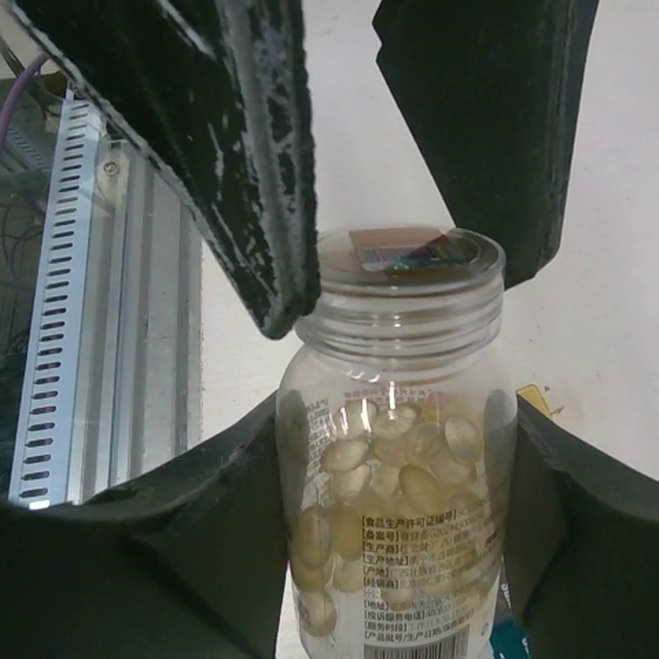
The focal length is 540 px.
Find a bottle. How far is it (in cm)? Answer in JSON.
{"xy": [396, 415], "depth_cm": 9.5}
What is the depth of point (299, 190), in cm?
6.7
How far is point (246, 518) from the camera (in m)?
0.091
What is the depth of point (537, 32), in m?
0.088
